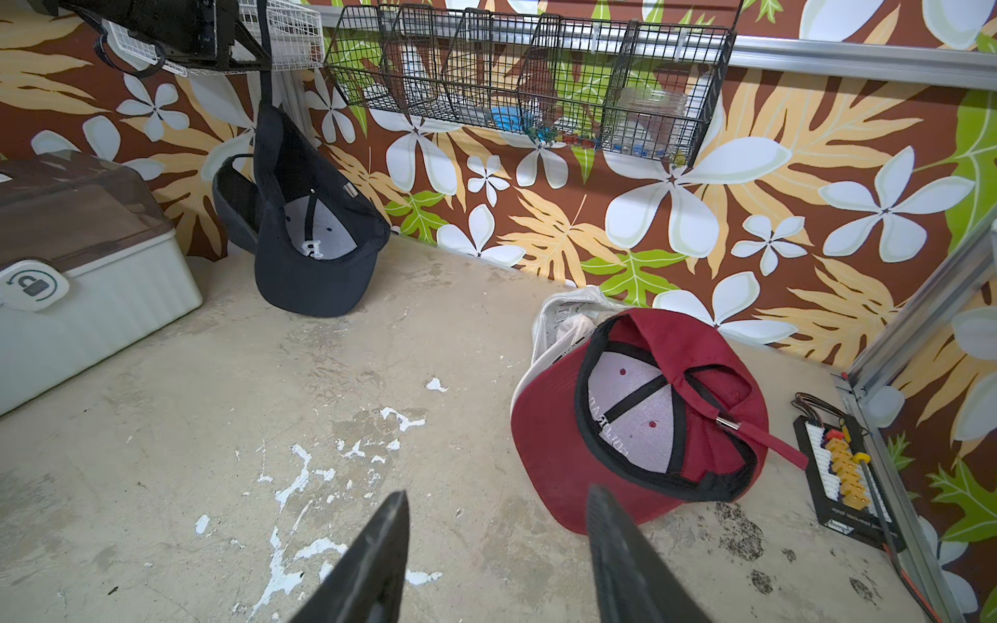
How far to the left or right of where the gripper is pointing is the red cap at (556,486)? 2.5 inches right, more or less.
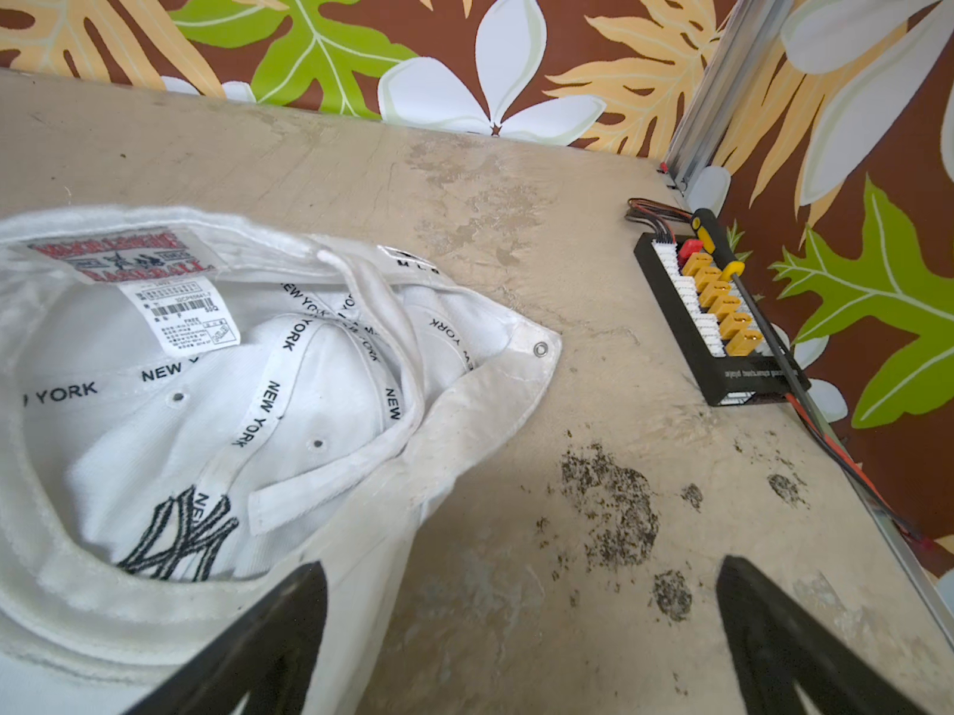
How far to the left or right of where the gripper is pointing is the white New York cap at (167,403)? 5.9 inches left, more or less.
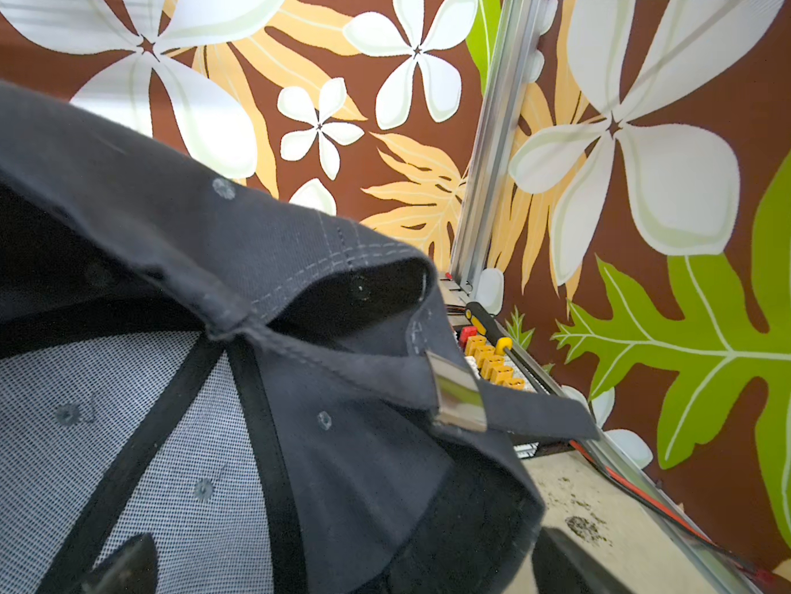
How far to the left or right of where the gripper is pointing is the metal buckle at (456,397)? 1.2 inches right, more or less.
